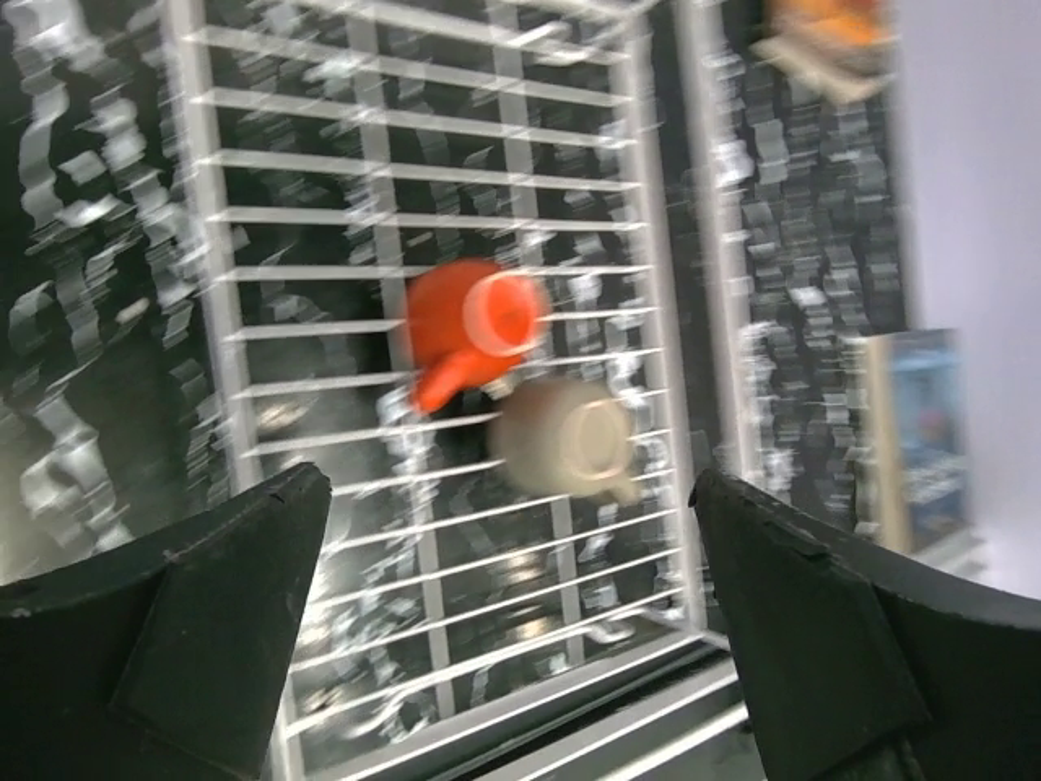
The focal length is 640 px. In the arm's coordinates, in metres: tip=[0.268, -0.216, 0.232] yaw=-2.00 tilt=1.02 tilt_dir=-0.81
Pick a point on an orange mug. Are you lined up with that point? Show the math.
Orange mug: at (475, 313)
Spot straight below the gripper: (304, 445)
Gap right in the image ≈ 0.051 m
Gap up in the image ≈ 0.062 m
Image right, in the arm's axes = (cos(yaw), sin(yaw)) = (cos(-2.00), sin(-2.00)) = (-0.416, -0.909)
Image up, in the arm's axes = (-sin(yaw), cos(yaw)) = (0.909, -0.416)
Move = gap right * image right + gap up * image up = 0.051 * (-0.416, -0.909) + 0.062 * (0.909, -0.416) = (0.035, -0.072) m
Goal = tip + move = (0.268, -0.216) + (0.035, -0.072) = (0.303, -0.288) m
Distance to move = sqrt(0.035^2 + (-0.072)^2) = 0.080 m
Lined up (within 0.02 m)? 0.080 >= 0.02, so no
